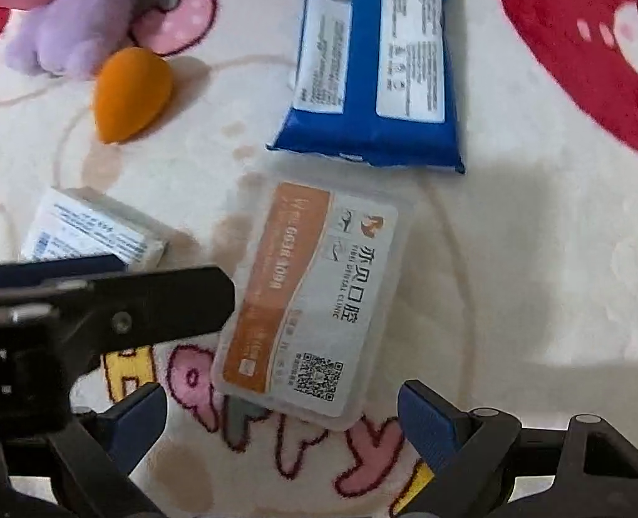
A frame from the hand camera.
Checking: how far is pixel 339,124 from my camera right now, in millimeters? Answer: 189 mm
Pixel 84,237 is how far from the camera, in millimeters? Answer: 197 mm
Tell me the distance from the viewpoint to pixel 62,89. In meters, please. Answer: 0.229 m
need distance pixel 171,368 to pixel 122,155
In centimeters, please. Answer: 10.8 cm
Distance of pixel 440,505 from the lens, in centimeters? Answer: 6.1 cm
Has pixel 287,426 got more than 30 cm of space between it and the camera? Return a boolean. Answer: false
